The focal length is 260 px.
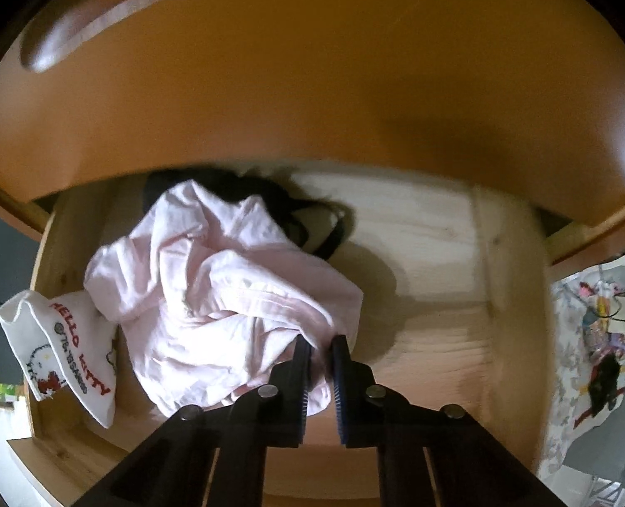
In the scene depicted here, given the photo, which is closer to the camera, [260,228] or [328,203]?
[260,228]

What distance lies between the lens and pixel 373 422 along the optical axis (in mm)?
61

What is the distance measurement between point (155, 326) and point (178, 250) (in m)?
0.06

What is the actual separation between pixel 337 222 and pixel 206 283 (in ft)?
0.37

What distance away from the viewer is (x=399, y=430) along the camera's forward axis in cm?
5.4

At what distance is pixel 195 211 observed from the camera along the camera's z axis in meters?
0.15

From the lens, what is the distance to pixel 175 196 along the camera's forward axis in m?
0.15

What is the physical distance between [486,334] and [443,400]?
0.06m

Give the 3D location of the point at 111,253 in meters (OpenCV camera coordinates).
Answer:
(-0.138, -0.003, 0.136)

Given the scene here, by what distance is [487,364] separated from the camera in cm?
14.0

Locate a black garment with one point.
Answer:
(261,190)

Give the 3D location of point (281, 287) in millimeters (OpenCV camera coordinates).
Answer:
(-15, 16, 122)

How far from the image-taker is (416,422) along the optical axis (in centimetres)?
5.7

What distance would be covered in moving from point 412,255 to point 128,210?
27.9 centimetres

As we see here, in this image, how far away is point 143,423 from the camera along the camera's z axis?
0.15 m

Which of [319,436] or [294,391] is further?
[319,436]

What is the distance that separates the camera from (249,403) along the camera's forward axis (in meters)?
0.07

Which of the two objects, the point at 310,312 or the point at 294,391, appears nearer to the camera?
the point at 294,391
